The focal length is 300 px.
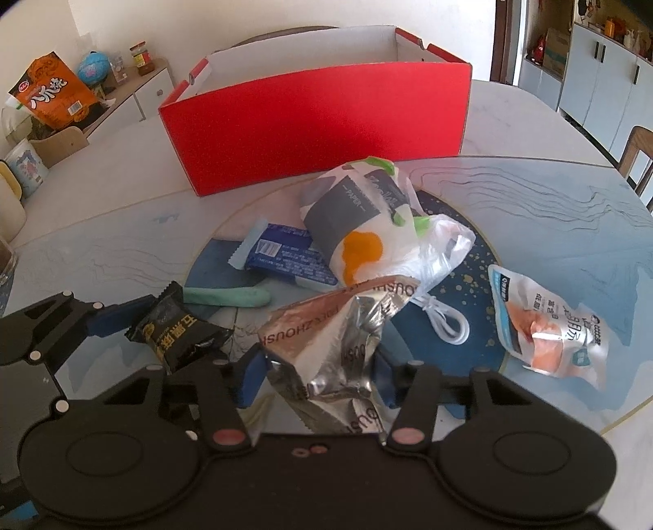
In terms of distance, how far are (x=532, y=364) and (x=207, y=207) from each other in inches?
11.64

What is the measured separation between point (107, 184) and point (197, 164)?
0.229 meters

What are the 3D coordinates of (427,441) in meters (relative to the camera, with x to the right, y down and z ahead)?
(0.023, 0.034, 0.055)

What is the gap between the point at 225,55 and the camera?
318 mm

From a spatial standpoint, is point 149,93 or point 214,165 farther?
point 149,93

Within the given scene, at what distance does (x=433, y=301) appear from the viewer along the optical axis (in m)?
0.177

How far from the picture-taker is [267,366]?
12.5 cm

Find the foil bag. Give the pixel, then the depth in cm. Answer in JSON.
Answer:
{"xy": [338, 334], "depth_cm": 11.9}

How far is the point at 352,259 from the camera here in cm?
17.1

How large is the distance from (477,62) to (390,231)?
123.8 centimetres

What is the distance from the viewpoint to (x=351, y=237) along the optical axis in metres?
0.173

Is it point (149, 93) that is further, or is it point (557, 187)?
point (149, 93)

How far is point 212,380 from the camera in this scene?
8.2 centimetres

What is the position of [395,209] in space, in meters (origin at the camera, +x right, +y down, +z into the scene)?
(0.044, -0.040, 0.171)

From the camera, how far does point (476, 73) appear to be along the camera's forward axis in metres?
0.901

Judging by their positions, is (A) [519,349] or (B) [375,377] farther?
(A) [519,349]

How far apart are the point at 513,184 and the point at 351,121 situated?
0.563 ft

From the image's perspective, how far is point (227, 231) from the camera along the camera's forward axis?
0.826ft

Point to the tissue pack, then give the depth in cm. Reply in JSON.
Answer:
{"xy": [351, 221], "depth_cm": 17.9}

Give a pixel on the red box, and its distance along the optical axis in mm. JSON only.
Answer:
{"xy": [319, 122], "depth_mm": 235}

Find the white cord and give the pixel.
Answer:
[441,319]
